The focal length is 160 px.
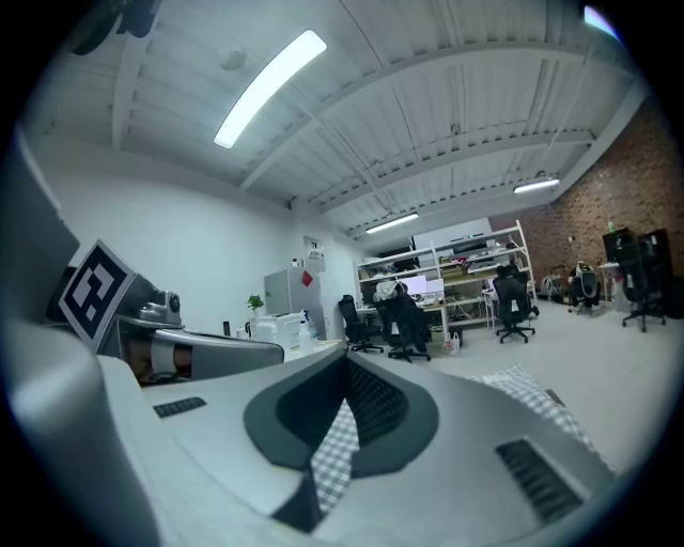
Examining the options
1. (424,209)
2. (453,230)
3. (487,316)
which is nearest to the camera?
(487,316)

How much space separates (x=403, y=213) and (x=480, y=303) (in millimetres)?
2605

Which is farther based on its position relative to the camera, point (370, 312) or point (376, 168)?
point (370, 312)

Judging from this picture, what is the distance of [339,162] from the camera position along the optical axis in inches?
76.98

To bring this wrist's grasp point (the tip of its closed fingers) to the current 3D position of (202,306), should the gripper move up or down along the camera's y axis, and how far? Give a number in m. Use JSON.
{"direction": "down", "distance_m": 0.286}

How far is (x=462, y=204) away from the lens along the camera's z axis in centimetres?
289.3

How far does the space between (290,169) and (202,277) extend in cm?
174.5

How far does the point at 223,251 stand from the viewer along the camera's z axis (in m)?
1.57

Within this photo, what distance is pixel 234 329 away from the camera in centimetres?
151.0

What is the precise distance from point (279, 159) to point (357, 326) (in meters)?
2.71

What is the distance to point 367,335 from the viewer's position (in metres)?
2.55

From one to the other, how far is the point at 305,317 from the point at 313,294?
2.974 ft

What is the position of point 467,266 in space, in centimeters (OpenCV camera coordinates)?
(249.0, -12.2, 279.9)

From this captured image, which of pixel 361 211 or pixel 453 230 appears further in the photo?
pixel 453 230

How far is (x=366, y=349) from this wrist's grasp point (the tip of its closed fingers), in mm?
2835

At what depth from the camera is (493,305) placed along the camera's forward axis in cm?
212.6

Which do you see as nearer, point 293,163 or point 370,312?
point 293,163

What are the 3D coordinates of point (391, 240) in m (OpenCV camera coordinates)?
(1.254, -0.856, 4.185)

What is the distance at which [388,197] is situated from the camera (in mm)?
2931

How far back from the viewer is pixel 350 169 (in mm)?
2100

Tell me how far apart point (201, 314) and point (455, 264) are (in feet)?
13.48

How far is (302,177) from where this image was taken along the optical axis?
214.9cm

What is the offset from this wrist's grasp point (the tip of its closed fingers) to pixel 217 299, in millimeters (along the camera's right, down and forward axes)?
(-1351, 236, 1320)

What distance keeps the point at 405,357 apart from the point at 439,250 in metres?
2.43

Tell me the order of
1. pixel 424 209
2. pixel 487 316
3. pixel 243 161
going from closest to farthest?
pixel 243 161 < pixel 487 316 < pixel 424 209

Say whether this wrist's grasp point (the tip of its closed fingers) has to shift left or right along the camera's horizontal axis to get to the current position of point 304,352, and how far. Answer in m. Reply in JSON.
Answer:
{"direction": "left", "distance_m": 0.258}

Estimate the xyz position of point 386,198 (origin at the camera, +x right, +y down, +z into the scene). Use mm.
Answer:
(798, -1448, 2897)
